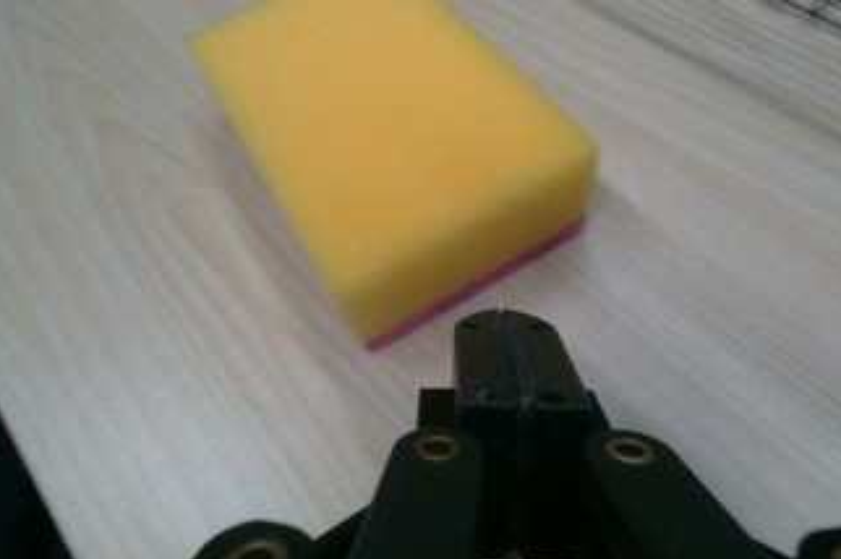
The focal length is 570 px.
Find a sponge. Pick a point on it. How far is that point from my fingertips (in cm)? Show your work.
Where the fingertips would meet: pixel (488, 346), depth ≈ 11.2 cm
Sponge: pixel (400, 144), depth ≈ 13.4 cm
Ahead = object depth − fingertip depth = 13.4 − 11.2 = 2.2 cm
Right of the fingertips ≈ -1.9 cm
Down from the fingertips ≈ -4.6 cm
Total distance = √(ahead² + right² + down²) = √(2.2² + (-1.9)² + (-4.6)²) = 5.4 cm
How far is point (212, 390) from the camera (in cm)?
14.7
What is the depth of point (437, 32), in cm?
15.1
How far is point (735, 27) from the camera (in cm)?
18.2
